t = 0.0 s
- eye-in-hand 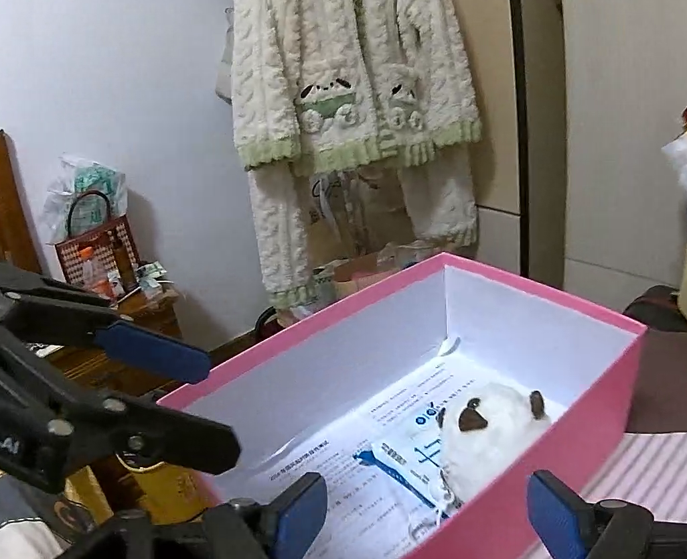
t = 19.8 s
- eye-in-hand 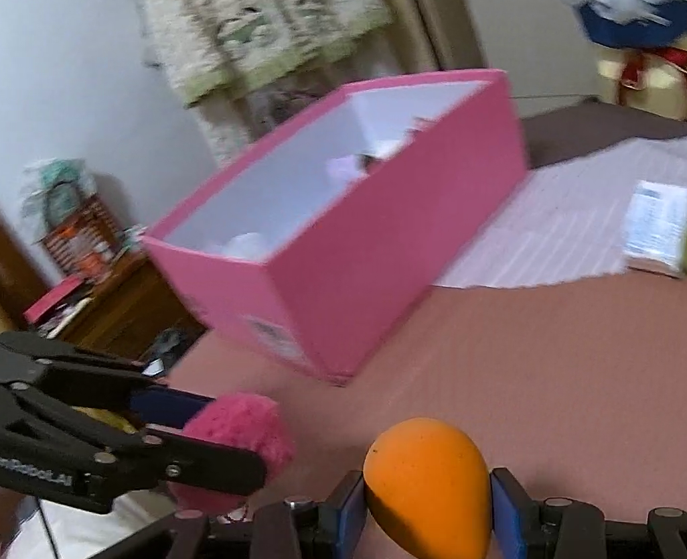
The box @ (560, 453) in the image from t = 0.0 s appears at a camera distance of 10.1 inches.
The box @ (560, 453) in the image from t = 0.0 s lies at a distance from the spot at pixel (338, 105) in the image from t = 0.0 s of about 34.0 inches.
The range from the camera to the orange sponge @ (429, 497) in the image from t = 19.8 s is 4.7 inches.
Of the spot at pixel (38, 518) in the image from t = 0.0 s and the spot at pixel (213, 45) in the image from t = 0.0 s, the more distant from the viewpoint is the spot at pixel (213, 45) in the image from t = 0.0 s.
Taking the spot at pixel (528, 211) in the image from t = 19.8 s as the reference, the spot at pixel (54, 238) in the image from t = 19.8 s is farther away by 35.9 inches.
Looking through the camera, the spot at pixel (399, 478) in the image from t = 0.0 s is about 13.4 inches away.
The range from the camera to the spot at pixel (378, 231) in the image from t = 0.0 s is 61.8 inches.
